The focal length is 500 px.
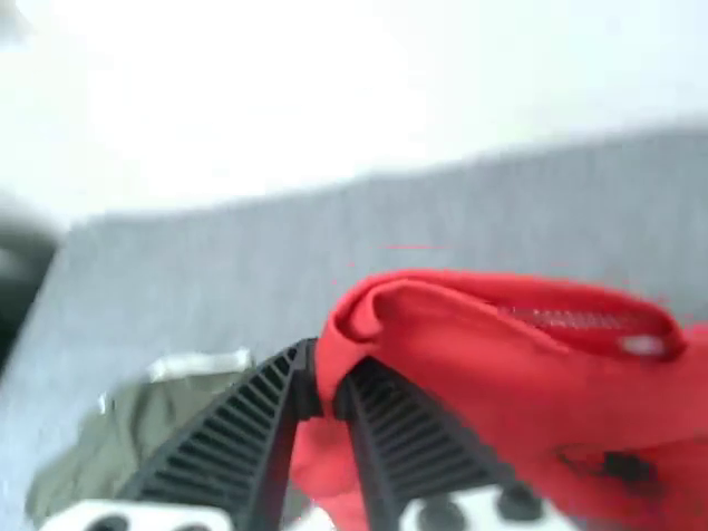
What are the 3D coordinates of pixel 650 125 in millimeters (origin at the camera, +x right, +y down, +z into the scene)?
(274, -129, 469)

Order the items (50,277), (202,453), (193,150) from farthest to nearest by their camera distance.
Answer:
(50,277)
(193,150)
(202,453)

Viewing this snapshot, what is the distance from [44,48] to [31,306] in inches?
10.91

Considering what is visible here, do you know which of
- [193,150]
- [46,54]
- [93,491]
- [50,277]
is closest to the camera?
[93,491]

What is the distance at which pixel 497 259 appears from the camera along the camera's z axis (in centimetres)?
43.5

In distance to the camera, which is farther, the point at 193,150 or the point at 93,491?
the point at 193,150

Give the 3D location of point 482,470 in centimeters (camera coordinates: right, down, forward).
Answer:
(2.1, 3.4, 8.3)

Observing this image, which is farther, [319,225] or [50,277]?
[50,277]

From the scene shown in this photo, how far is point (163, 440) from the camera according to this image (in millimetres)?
340

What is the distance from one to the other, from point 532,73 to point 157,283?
0.410 m

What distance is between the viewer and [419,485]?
0.083 m

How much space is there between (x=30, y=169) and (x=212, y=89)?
9.63 inches

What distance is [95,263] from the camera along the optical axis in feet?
1.853

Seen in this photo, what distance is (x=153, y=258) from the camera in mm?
546

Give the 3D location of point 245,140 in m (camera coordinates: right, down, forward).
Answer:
(-0.108, -0.125, 0.504)

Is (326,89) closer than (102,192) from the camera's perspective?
Yes

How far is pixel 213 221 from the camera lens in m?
0.557

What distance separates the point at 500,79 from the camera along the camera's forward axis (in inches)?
17.30

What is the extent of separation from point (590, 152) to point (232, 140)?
0.346 metres

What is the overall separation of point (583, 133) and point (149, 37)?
1.302 ft

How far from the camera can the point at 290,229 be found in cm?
52.0

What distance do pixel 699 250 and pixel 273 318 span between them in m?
0.354

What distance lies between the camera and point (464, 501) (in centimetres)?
7.6
